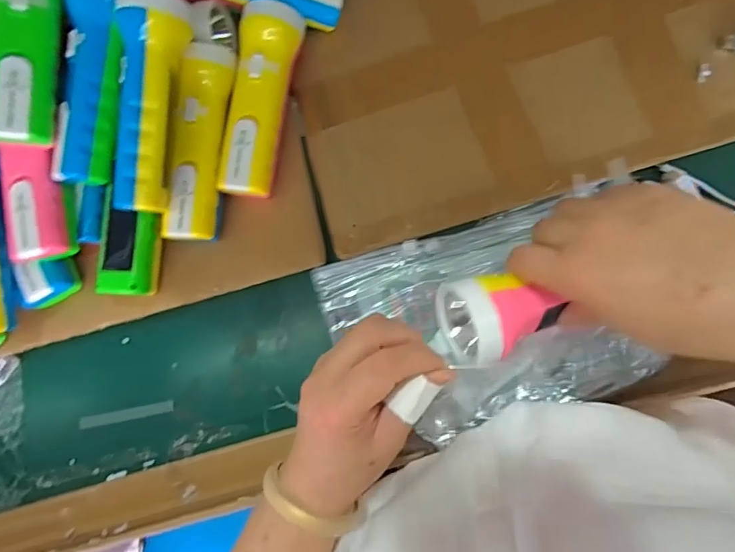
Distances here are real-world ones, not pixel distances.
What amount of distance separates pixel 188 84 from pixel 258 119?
6.8 centimetres

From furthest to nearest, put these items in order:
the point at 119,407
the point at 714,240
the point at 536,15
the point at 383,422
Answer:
the point at 119,407
the point at 536,15
the point at 383,422
the point at 714,240

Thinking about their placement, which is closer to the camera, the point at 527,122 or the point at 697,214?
the point at 697,214

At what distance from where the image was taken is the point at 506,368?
32.3 centimetres

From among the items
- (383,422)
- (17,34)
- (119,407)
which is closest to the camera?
(383,422)

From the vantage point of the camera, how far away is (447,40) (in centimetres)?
40.1

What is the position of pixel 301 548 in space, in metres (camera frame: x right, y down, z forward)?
(-0.037, 0.161, 0.298)

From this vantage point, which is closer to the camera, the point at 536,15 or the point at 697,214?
the point at 697,214

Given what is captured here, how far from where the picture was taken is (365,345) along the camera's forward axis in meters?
0.269

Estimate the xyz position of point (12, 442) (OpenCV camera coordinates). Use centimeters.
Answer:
(-31.7, 14.6, 45.9)

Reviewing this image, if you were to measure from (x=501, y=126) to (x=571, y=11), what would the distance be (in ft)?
0.390

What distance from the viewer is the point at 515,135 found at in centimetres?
38.1

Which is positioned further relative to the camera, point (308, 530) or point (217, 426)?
point (217, 426)

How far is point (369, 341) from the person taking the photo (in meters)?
0.270

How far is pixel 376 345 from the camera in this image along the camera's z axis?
270 millimetres

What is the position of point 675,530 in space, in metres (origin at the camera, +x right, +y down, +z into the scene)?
(0.150, 0.123, 0.229)

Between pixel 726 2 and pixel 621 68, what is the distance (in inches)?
4.03

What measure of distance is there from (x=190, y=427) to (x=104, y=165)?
0.754 ft

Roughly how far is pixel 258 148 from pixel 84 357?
0.246m

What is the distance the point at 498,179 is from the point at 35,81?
35.9 cm

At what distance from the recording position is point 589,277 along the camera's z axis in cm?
23.1

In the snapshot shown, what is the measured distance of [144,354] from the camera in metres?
0.441

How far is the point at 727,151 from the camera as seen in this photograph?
0.352 meters
